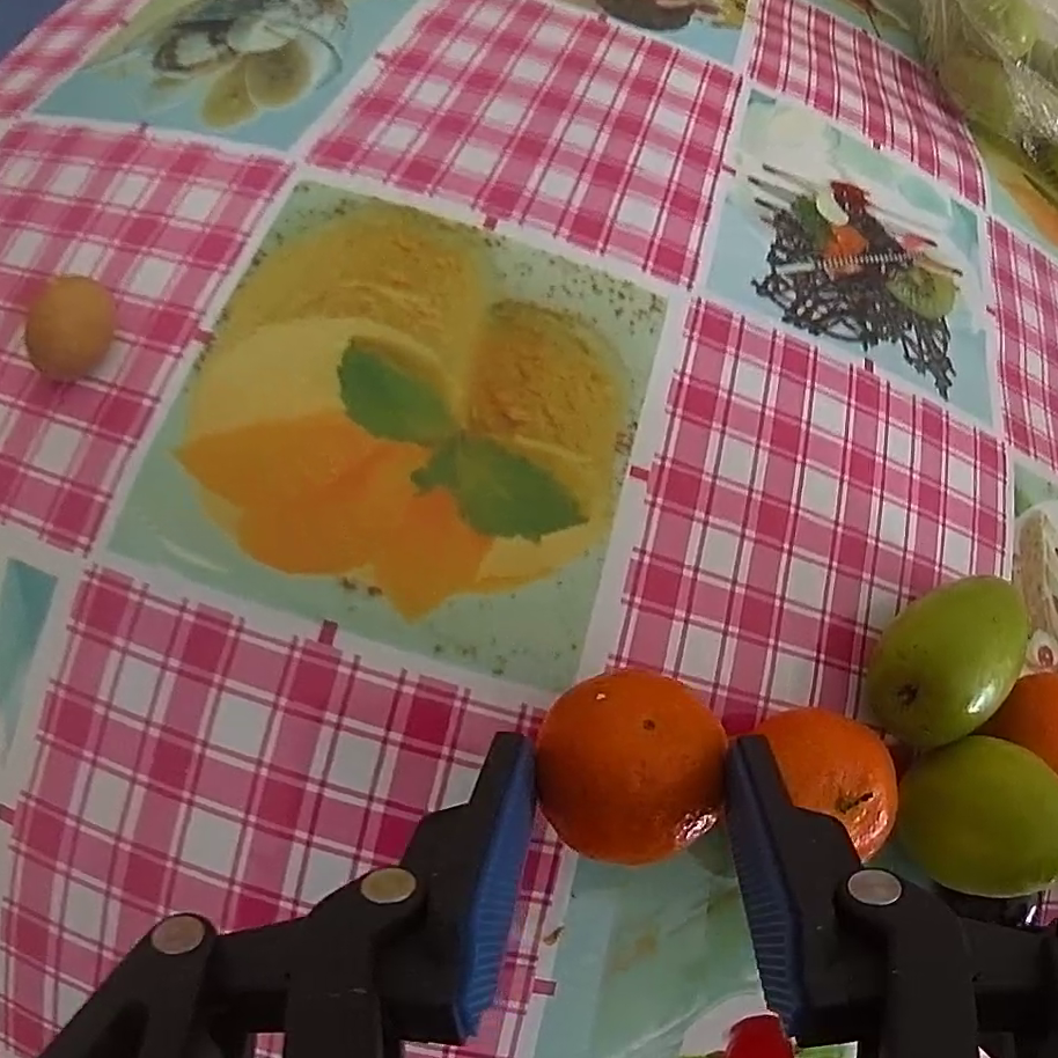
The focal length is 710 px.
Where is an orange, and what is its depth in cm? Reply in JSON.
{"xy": [631, 750], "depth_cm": 12.1}
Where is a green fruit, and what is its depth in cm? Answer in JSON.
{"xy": [991, 823], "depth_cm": 14.3}
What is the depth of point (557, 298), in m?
0.183
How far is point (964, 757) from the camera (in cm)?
15.6
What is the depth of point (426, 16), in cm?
19.9
